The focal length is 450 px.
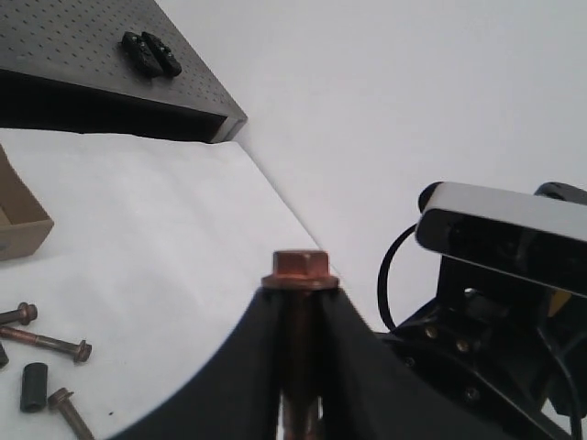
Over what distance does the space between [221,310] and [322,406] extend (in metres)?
0.510

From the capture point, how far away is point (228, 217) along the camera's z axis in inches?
30.10

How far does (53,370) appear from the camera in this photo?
0.397 metres

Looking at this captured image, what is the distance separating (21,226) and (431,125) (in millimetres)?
634

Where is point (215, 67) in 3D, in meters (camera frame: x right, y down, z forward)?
(-0.179, -0.301, 1.026)

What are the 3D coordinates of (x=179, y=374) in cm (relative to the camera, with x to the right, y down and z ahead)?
(-12.2, 18.5, 48.4)

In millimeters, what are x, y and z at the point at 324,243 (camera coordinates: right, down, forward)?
(61, 87, 915)

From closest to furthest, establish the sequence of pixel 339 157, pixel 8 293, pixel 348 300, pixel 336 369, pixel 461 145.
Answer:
pixel 336 369 → pixel 348 300 → pixel 8 293 → pixel 461 145 → pixel 339 157

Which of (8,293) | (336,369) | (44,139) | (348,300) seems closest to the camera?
(336,369)

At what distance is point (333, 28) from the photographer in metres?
0.869

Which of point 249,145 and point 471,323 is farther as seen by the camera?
point 249,145

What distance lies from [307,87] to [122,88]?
360 mm

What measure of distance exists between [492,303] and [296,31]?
81.2cm

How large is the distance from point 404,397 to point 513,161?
749 mm

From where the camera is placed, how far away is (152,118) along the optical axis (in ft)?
2.590

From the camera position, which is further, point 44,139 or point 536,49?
point 536,49

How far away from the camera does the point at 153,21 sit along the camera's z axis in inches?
39.13

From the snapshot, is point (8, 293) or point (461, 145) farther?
point (461, 145)

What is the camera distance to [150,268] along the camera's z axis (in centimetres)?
56.0

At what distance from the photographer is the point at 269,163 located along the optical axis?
0.969m

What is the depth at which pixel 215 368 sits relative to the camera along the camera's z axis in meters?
0.079

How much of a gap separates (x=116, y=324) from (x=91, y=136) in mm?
312

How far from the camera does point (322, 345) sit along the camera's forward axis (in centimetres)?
10.1
